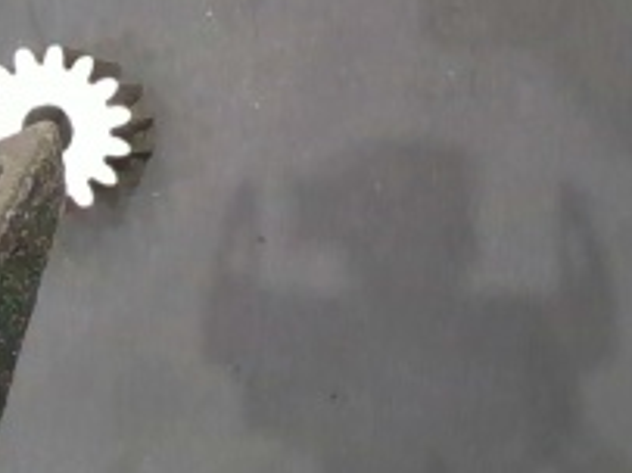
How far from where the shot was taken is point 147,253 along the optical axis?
33.6 cm

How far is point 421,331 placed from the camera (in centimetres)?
33.2

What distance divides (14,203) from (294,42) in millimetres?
225

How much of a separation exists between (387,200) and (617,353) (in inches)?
3.55

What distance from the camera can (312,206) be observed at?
0.33 meters

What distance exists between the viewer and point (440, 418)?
0.33m

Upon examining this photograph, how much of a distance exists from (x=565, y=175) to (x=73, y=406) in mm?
180

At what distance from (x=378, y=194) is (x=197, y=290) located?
67mm

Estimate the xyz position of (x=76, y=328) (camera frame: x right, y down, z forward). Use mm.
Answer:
(-79, 30, 341)

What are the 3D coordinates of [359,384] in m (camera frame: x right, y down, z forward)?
(0.015, 0.048, 0.335)

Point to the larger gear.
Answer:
(60, 122)

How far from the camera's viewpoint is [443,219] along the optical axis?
0.33 meters

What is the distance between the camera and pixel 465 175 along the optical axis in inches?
12.81

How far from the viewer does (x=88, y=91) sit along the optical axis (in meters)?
0.32

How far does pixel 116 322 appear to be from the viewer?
339 mm
